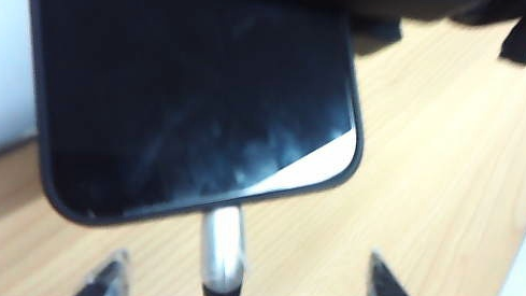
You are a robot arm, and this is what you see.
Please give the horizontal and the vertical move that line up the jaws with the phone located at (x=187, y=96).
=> Left: 0.6 in; up: 0.8 in
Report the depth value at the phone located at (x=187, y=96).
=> Approx. 4.6 in
